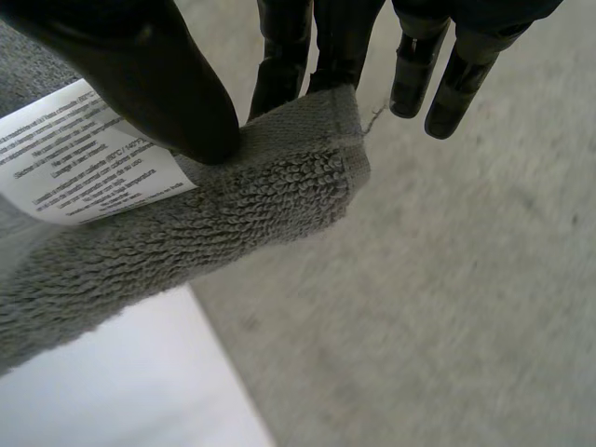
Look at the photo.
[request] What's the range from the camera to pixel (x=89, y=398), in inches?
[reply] Approx. 16.9 in
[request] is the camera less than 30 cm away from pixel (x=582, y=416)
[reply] No
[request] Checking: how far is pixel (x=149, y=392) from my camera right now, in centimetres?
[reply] Approx. 49.3 cm
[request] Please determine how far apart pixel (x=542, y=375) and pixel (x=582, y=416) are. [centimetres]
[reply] Approx. 6.4 cm
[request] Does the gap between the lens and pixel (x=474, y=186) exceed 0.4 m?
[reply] Yes
